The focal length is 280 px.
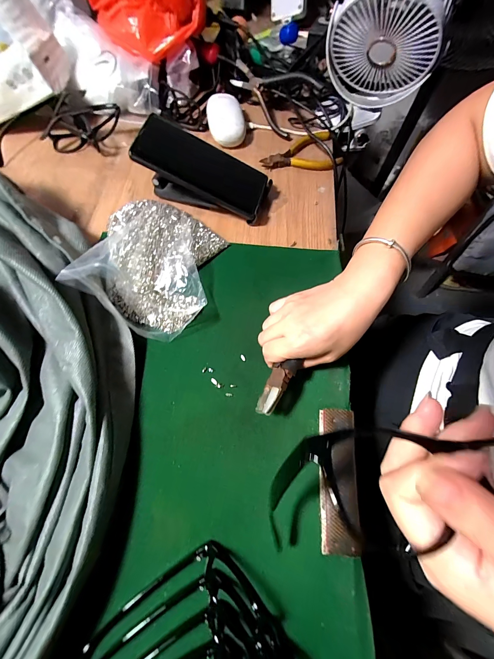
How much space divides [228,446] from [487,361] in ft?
0.896

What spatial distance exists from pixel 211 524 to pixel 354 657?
0.461ft

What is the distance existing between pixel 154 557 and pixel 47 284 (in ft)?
0.842

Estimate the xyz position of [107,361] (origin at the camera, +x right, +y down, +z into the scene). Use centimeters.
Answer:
(-13.7, 3.1, 27.4)

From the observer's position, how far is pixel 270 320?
0.286 meters

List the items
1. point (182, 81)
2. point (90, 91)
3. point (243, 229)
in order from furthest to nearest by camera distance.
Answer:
point (182, 81), point (90, 91), point (243, 229)

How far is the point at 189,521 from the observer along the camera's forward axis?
0.248 m

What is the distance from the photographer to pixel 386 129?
3.680ft

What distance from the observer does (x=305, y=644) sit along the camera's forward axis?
216 mm

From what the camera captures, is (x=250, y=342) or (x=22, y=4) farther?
(x=22, y=4)

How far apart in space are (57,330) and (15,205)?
144mm

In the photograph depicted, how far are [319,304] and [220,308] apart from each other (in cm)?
12.1

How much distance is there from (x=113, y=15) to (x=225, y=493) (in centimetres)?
66.1

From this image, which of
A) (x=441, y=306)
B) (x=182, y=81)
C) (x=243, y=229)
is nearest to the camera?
(x=243, y=229)

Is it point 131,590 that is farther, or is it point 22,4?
point 22,4

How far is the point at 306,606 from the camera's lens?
22.6cm

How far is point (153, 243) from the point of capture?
1.075 feet

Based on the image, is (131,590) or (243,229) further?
(243,229)

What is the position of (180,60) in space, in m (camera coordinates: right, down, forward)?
(-0.104, -0.420, 0.435)

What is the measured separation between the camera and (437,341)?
0.335 metres

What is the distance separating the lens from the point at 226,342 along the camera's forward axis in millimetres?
311

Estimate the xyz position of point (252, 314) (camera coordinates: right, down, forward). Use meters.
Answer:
(0.007, -0.018, 0.325)

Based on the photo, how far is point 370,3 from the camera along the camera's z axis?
0.341 m
